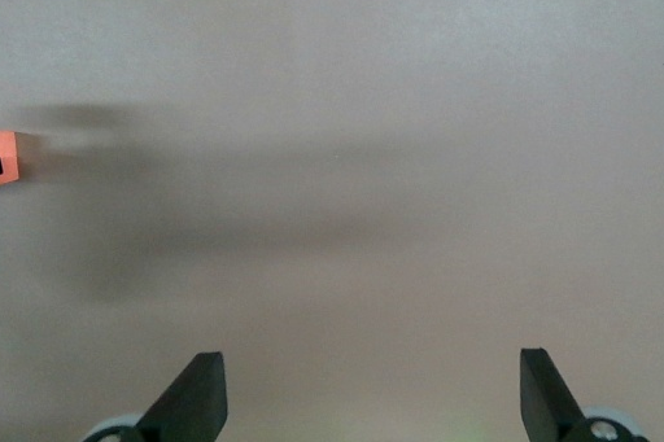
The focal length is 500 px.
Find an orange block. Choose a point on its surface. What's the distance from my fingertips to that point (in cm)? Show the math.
Where the fingertips would meet: at (373, 357), depth: about 16.4 cm
Orange block: at (4, 169), depth: about 63.2 cm
Ahead = object depth - fingertip depth = 63.2 - 16.4 = 46.8 cm
Right of the fingertips: about -50.1 cm
Down from the fingertips: about -6.6 cm
Total distance = sqrt(ahead^2 + right^2 + down^2) = sqrt(46.8^2 + (-50.1)^2 + (-6.6)^2) = 68.9 cm
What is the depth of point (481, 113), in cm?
61.8
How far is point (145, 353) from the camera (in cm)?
70.4
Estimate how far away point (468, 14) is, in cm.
59.4
